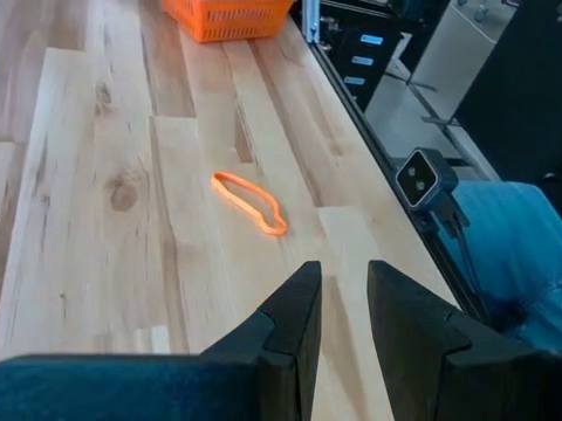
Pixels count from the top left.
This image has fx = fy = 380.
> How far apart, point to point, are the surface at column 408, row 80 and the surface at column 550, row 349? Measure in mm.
2412 millimeters
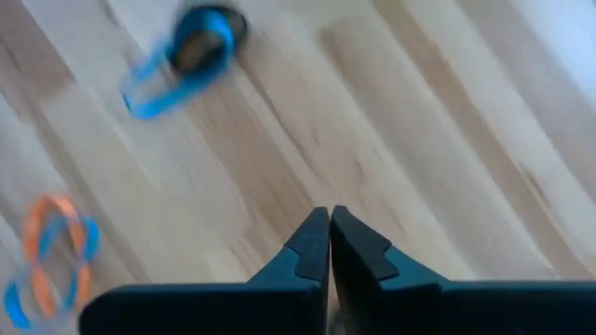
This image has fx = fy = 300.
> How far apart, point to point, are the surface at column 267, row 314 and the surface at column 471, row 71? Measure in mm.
204 millimeters
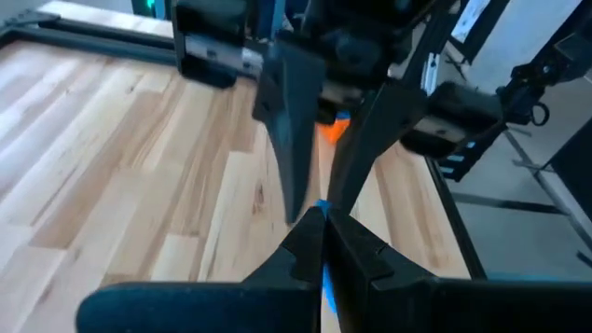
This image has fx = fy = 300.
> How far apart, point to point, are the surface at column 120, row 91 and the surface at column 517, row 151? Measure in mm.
2425 millimeters
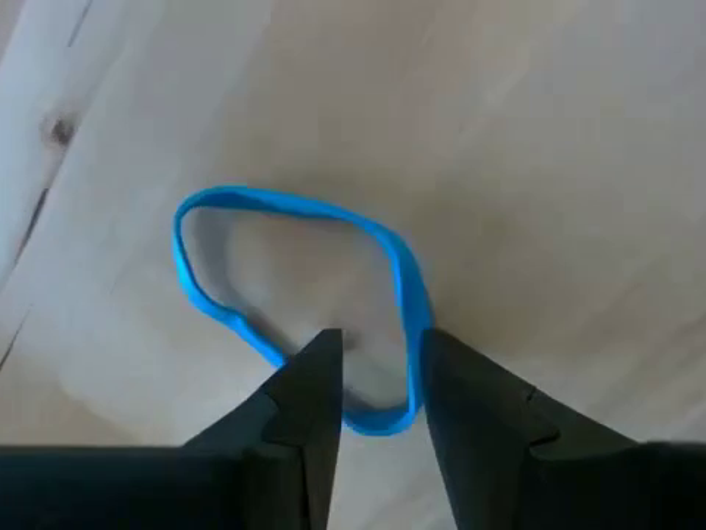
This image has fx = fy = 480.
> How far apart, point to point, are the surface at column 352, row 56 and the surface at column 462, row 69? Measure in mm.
20 millimeters
